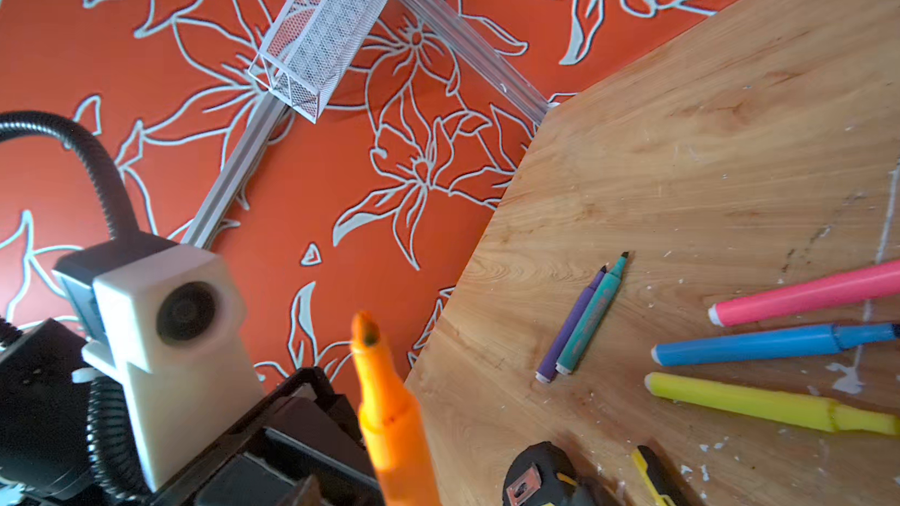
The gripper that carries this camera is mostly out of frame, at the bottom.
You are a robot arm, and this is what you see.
Operator: How far to go forward till I'm level with the tape measure at x=535, y=497 (cm)? Reply in plain English.
Robot: In the gripper's forward direction, the gap from the tips to the tape measure at x=535, y=497 measures 11.3 cm.
Operator: Which way should I jog the tool to line it up with the tape measure at x=535, y=497, left or right? Reply in plain English.
Robot: The tape measure at x=535, y=497 is positioned to the gripper's right.
